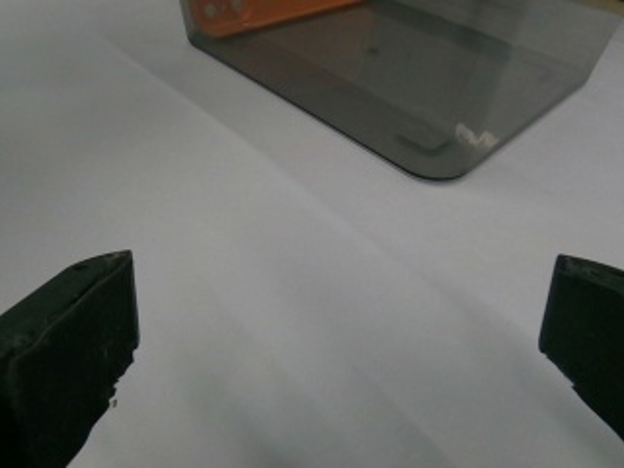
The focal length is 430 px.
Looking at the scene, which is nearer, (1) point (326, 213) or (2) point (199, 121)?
(1) point (326, 213)

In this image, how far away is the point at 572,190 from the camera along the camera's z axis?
0.197 m

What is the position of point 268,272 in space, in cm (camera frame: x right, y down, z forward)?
(-1.7, 1.5, 16.3)

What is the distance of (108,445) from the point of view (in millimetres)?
120

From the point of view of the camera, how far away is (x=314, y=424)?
0.413 ft

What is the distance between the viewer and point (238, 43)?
28.8cm

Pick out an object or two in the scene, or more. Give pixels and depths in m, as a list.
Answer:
- bin [429, 88]: 0.253 m

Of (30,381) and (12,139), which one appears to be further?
(12,139)

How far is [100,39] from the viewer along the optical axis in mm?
299

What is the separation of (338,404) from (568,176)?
156 mm

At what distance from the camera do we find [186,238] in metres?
0.174

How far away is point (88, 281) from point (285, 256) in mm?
103

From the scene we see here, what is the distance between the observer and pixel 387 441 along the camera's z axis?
12.3 centimetres

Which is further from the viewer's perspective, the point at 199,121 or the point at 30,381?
the point at 199,121

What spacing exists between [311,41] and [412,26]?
0.079 meters

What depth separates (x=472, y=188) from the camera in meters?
0.197

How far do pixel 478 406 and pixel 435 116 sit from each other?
157 mm

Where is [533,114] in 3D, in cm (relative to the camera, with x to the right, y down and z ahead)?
(12.1, -6.6, 23.6)
